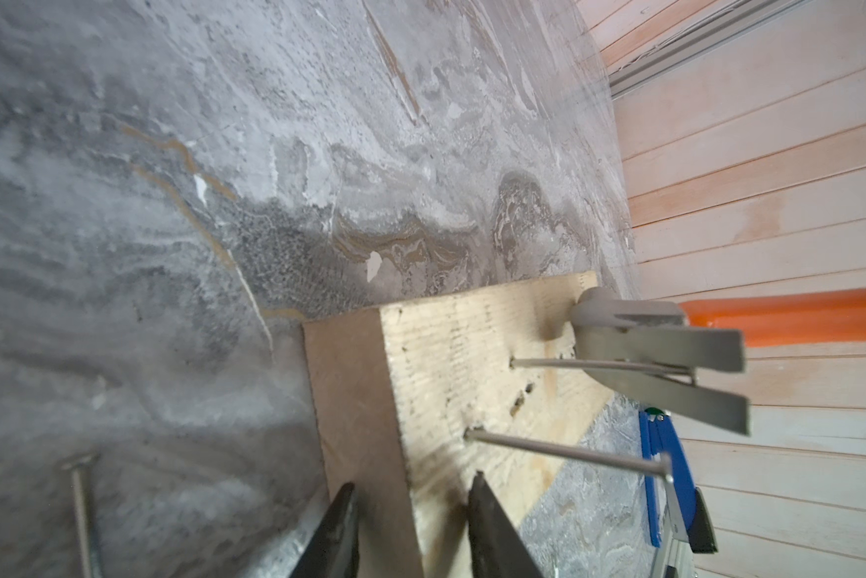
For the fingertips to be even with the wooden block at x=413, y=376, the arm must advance 0.6 cm.
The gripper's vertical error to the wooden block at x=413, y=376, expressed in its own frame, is 3.4 cm up.
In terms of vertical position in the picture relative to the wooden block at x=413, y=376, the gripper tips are further down.
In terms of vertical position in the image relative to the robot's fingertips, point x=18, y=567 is further down.
